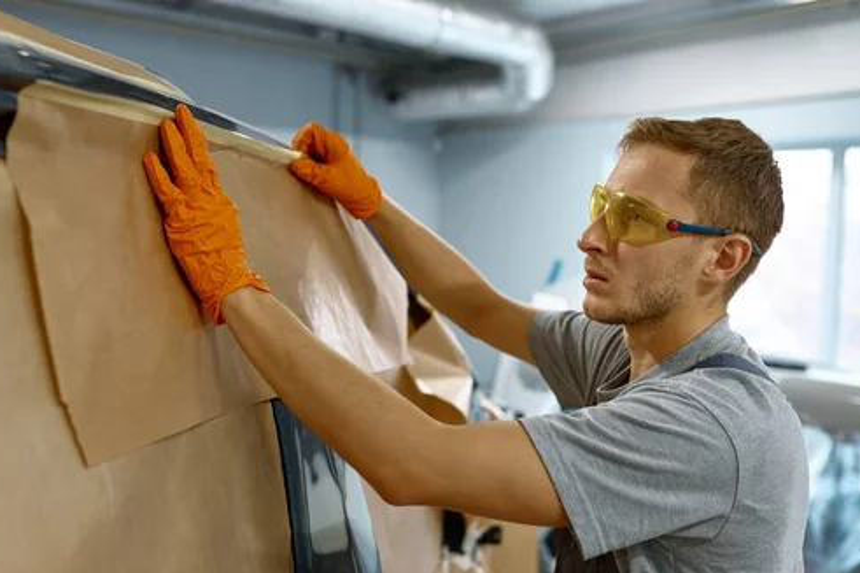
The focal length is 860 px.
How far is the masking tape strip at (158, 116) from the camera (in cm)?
77.5
